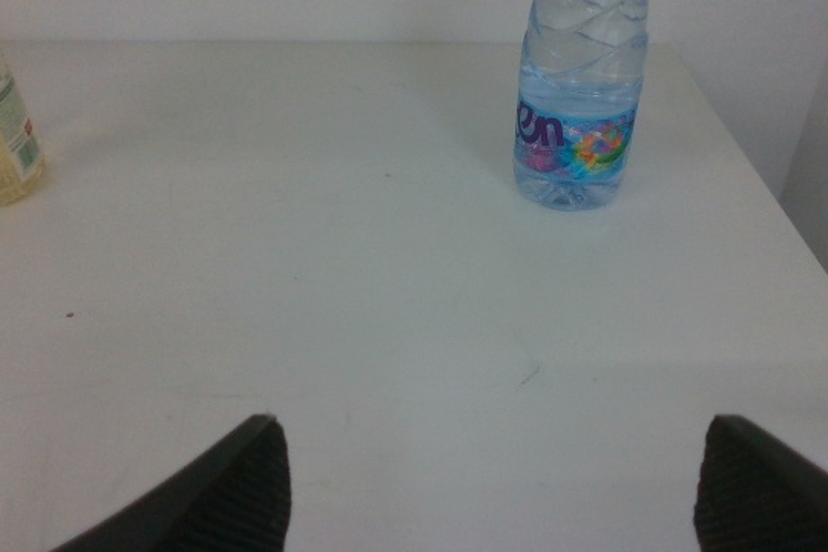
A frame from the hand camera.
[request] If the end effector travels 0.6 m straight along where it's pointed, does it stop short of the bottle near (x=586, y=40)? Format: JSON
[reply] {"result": false}
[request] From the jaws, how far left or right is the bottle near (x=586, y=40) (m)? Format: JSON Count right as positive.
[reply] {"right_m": 0.053}
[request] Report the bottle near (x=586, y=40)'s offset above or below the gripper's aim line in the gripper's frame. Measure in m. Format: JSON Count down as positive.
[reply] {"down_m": -0.061}
